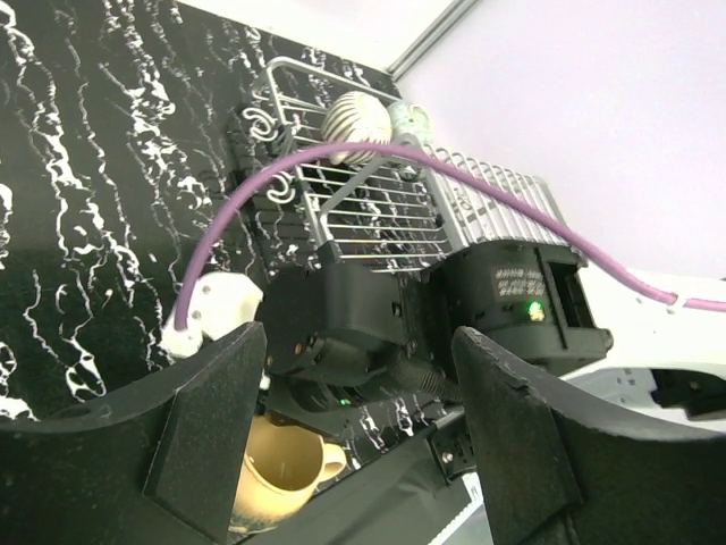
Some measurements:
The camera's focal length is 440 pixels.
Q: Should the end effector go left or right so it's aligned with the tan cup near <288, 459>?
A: left
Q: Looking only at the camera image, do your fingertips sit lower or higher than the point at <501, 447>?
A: higher
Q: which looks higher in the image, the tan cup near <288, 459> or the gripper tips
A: the gripper tips
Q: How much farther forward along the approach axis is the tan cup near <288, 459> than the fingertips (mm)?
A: 46 millimeters
